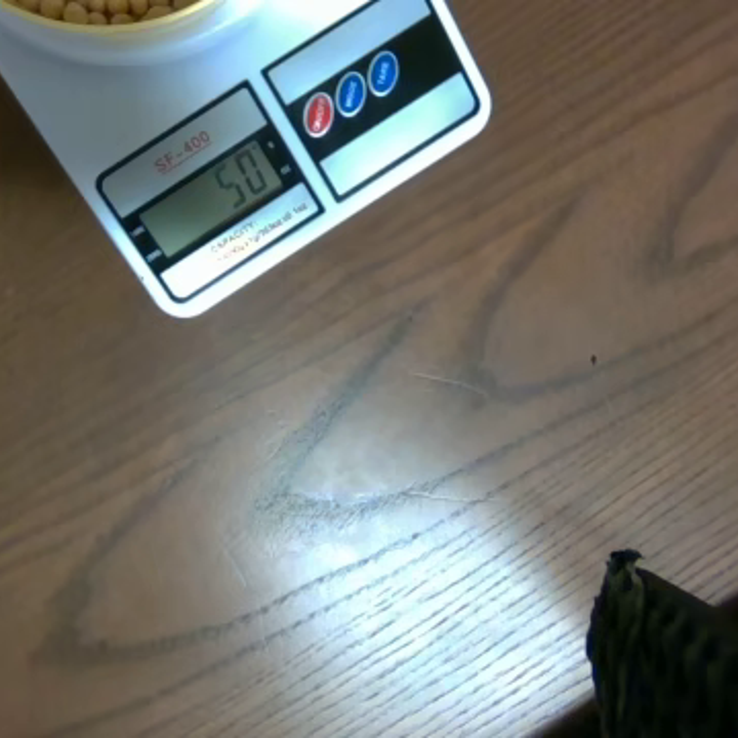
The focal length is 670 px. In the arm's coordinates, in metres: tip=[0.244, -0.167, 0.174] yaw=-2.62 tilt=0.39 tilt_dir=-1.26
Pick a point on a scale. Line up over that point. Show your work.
Scale: pixel (228, 150)
Going straight down, the gripper lands at: (244, 419)
Gap right in the picture ≈ -0.007 m
Gap up in the picture ≈ 0.103 m
Picture right, in the arm's axes = (cos(yaw), sin(yaw)) = (cos(-2.62), sin(-2.62)) = (-0.867, -0.498)
Picture up, in the arm's axes = (-sin(yaw), cos(yaw)) = (0.498, -0.867)
Move = gap right × picture right + gap up × picture up = -0.007 × (-0.867, -0.498) + 0.103 × (0.498, -0.867) = (0.057, -0.086) m
New position = tip + move = (0.244, -0.167) + (0.057, -0.086) = (0.301, -0.253) m
Distance to move = √(0.057² + (-0.086)²) = 0.103 m
Lined up already (within 0.02 m)? 0.103 ≥ 0.02, so no
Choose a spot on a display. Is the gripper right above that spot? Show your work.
Display: pixel (220, 195)
Going straight down, the gripper lands at: (244, 419)
Gap right in the picture ≈ -0.010 m
Gap up in the picture ≈ 0.087 m
Picture right, in the arm's axes = (cos(yaw), sin(yaw)) = (cos(-2.62), sin(-2.62)) = (-0.867, -0.498)
Picture up, in the arm's axes = (-sin(yaw), cos(yaw)) = (0.498, -0.867)
Move = gap right × picture right + gap up × picture up = -0.010 × (-0.867, -0.498) + 0.087 × (0.498, -0.867) = (0.052, -0.070) m
New position = tip + move = (0.244, -0.167) + (0.052, -0.070) = (0.296, -0.237) m
Distance to move = √(0.052² + (-0.070)²) = 0.087 m
Lined up (within 0.02 m)? 0.087 ≥ 0.02, so no
